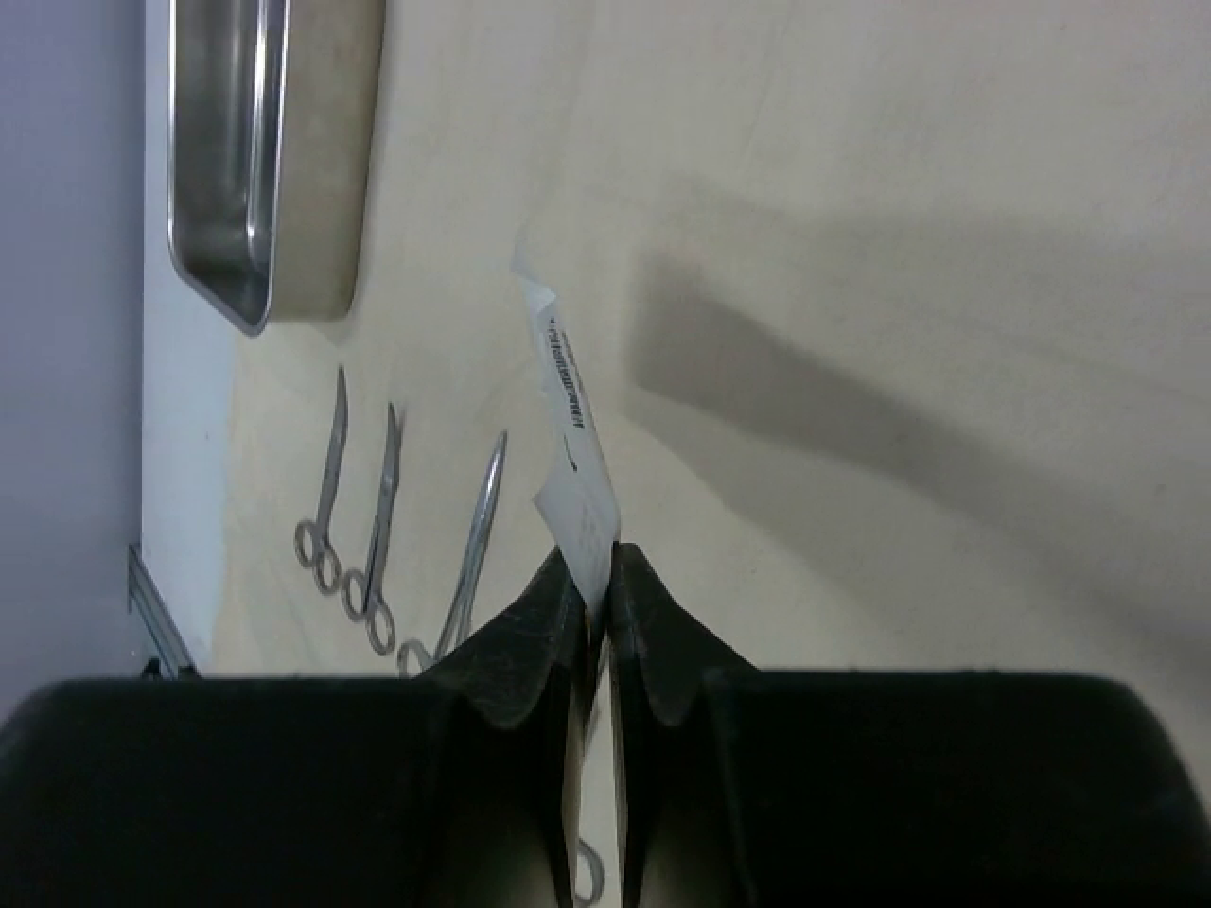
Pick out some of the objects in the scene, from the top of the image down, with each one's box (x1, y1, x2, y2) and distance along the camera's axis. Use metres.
1. stainless steel tray: [168, 0, 386, 335], 0.417 m
2. metal surgical scissors: [293, 367, 348, 596], 0.427 m
3. metal surgical scissors: [341, 405, 403, 655], 0.387 m
4. metal surgical scissors: [397, 431, 507, 677], 0.330 m

